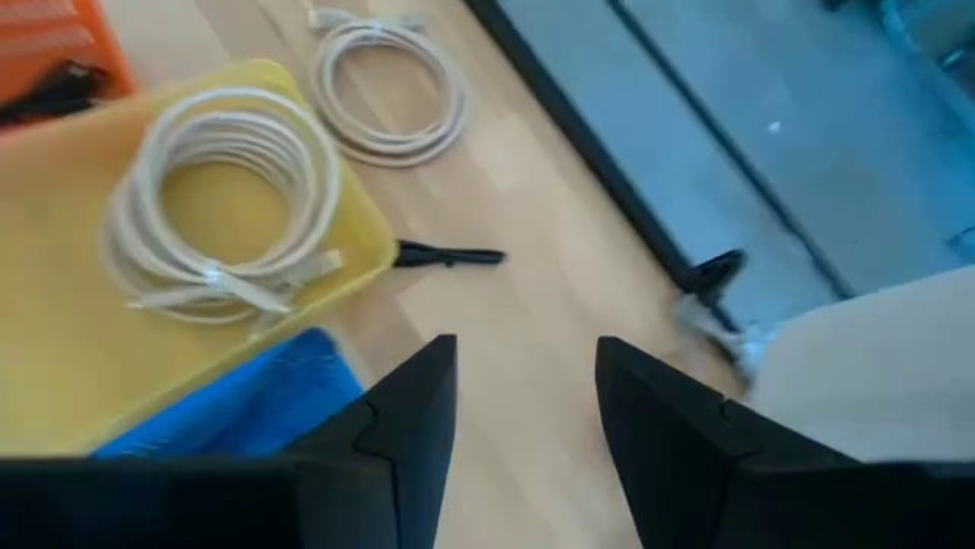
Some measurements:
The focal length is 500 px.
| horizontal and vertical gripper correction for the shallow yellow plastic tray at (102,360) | 27.3 cm to the left / 12.0 cm down |
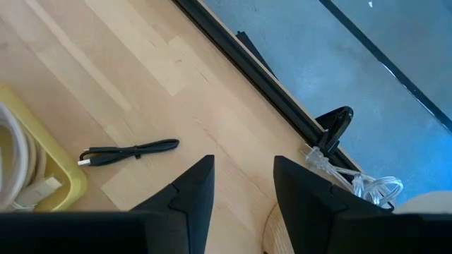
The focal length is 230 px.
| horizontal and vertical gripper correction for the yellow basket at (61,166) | 16.1 cm to the left / 5.4 cm down |
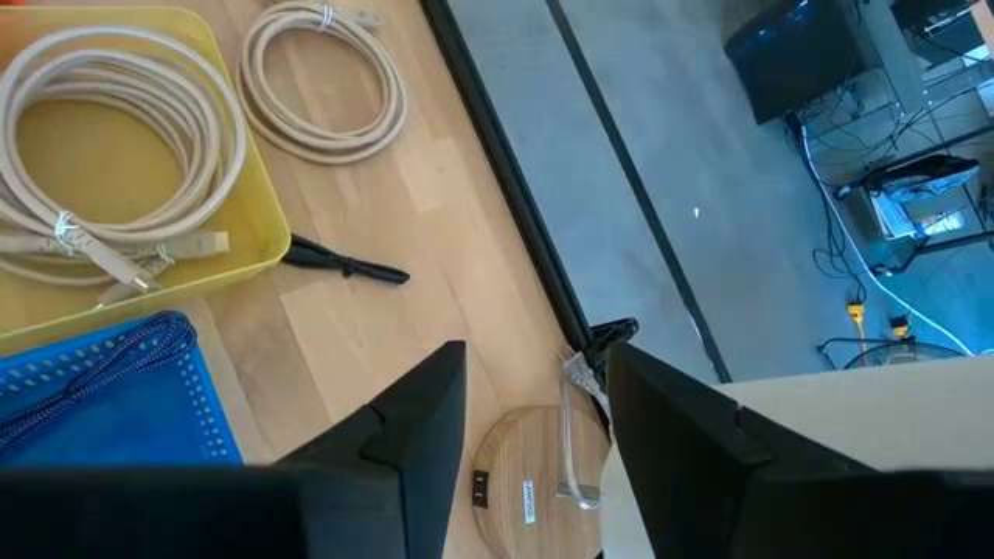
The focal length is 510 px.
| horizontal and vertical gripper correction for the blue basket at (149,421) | 23.1 cm to the left / 14.4 cm down |
